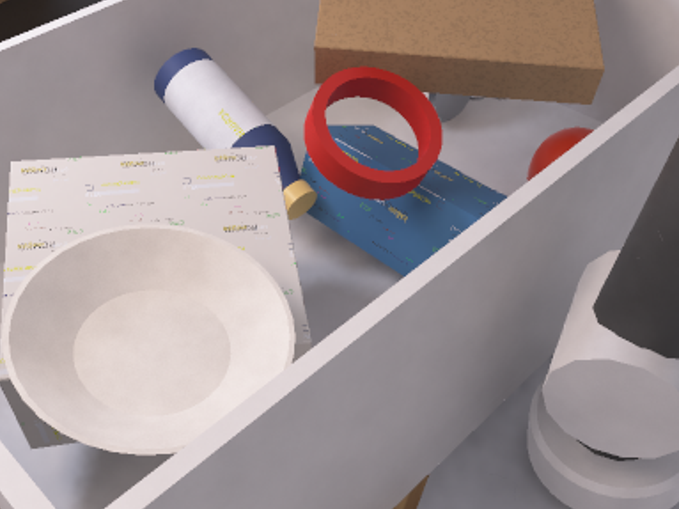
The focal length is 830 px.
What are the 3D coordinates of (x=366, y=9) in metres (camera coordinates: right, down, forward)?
(0.020, -0.178, 0.600)

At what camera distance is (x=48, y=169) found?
53.7 cm

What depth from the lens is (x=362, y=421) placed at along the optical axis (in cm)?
43.0

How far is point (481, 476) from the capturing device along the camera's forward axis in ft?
1.708

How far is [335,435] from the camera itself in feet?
1.370

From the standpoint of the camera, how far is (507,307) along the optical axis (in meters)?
0.493

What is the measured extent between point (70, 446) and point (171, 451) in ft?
0.640

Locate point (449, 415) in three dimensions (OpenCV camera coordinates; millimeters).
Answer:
(67, 98, 506)

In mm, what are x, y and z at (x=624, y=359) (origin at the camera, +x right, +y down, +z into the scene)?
(142, 52, 406)

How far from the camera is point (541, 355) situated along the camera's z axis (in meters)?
0.571

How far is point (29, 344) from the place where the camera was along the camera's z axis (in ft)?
1.409

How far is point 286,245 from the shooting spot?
0.520m

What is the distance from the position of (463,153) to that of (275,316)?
35.1 centimetres

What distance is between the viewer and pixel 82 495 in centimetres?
53.7

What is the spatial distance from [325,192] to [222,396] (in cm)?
24.5
